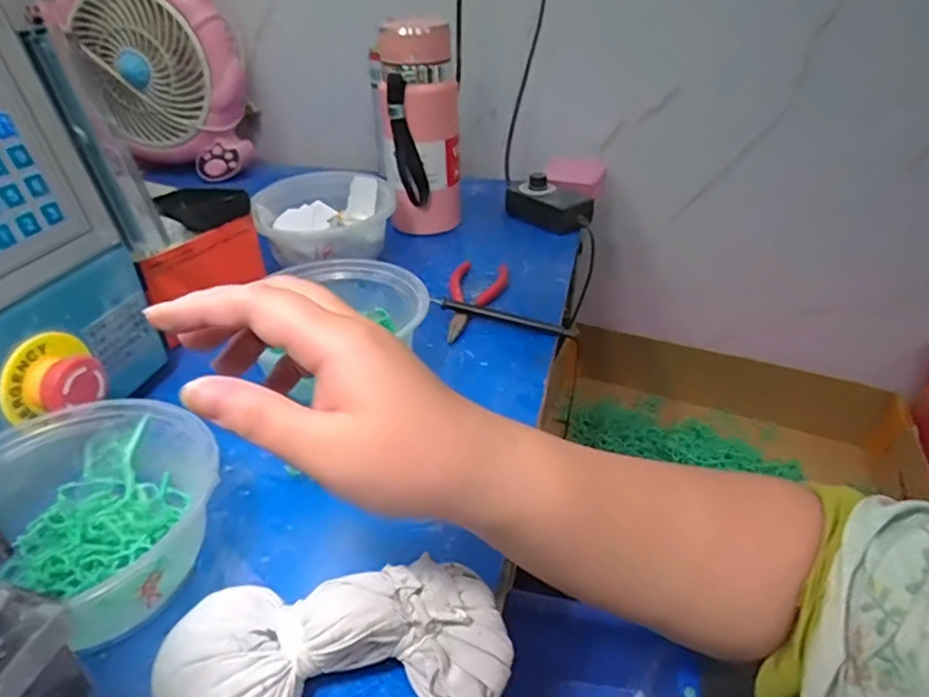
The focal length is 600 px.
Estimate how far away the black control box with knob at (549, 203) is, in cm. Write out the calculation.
Opposite edges: (507, 188), (590, 222)
Actual span parallel to the image plane ≈ 10.0 cm
Span in the image = sqrt((590 - 507)^2 + (222 - 188)^2) = 90 px
Depth = focal length * actual span / span in the image = 600 * 10.0 / 90 = 66.7 cm
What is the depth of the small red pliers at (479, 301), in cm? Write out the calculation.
Opposite edges: (509, 271), (447, 336)
Actual span parallel to the image plane ≈ 7.9 cm
Span in the image = sqrt((509 - 447)^2 + (336 - 271)^2) = 90 px
Depth = focal length * actual span / span in the image = 600 * 7.9 / 90 = 52.7 cm
